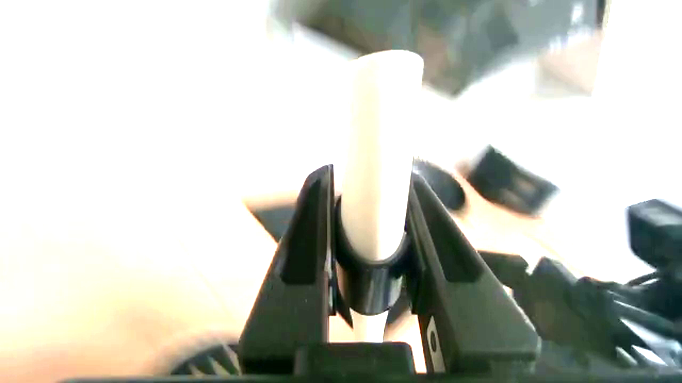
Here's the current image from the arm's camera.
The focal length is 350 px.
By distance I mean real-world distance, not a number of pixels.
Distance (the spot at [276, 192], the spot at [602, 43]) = 44in
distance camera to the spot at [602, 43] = 43in
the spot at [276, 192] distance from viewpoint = 38in
